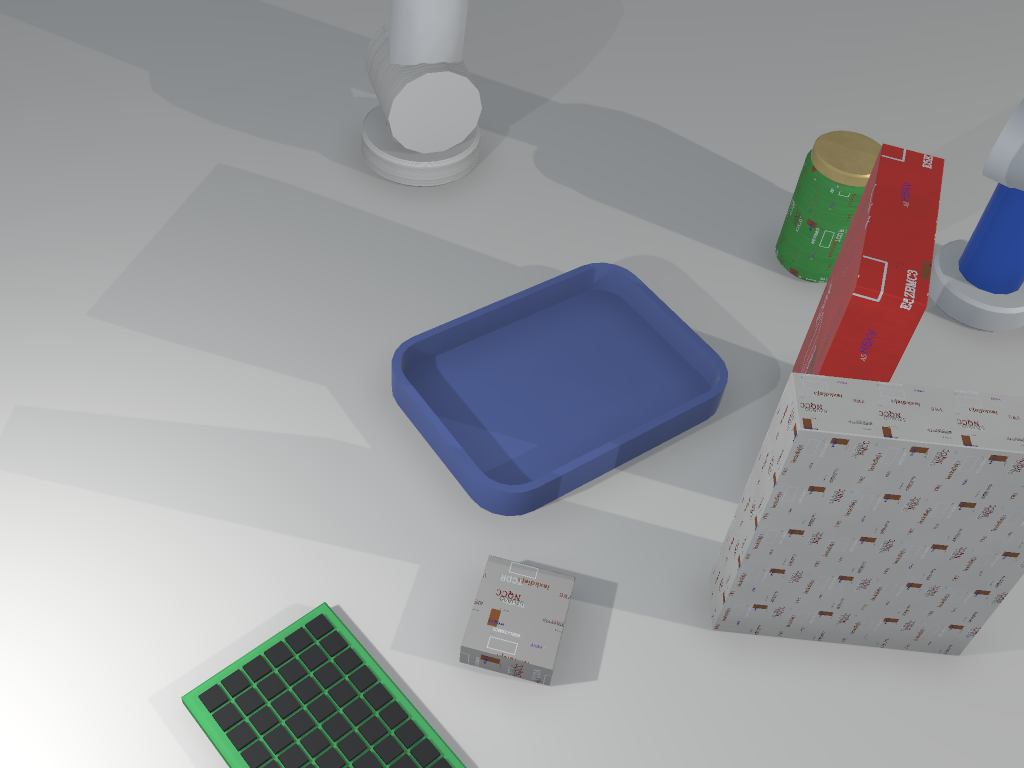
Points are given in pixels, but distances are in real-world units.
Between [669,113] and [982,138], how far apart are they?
0.41 meters

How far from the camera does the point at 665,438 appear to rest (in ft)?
3.43

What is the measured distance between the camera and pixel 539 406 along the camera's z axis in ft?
3.48

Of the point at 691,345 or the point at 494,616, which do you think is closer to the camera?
the point at 494,616

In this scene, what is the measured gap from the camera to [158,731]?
0.82m

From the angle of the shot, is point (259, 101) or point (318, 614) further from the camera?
point (259, 101)

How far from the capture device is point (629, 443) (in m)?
1.01

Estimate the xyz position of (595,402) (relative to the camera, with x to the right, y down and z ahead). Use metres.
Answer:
(0.080, 0.018, 1.071)

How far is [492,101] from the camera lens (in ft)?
4.58

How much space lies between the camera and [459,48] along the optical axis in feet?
3.92

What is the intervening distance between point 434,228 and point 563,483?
0.38 meters

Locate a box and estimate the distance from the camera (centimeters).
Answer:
(517, 620), 87.8 centimeters

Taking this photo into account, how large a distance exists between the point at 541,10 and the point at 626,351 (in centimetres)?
65.7

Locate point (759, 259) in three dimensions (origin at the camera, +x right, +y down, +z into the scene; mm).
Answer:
(275, -138, 1236)

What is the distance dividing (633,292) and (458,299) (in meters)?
0.18

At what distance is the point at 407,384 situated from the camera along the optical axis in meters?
1.02

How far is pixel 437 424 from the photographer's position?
3.266ft

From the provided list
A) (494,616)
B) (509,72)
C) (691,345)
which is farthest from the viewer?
(509,72)
